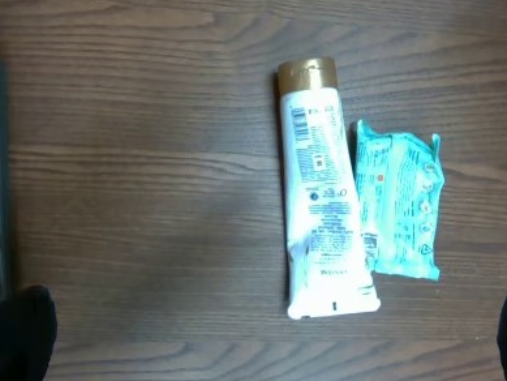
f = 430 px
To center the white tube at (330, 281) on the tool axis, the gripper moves 4.9 centimetres to the right and 16.4 centimetres down.
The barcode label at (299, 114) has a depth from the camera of 33.2 centimetres.
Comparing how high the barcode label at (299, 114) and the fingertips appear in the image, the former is higher.
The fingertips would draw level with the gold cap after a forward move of 25.7 centimetres.
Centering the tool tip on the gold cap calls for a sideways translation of 2.7 centimetres to the right.
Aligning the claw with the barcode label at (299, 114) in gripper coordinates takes 2.3 centimetres to the right and 4.1 centimetres down.
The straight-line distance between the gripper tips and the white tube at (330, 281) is 25.7 centimetres.
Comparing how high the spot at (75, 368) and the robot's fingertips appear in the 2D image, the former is lower.
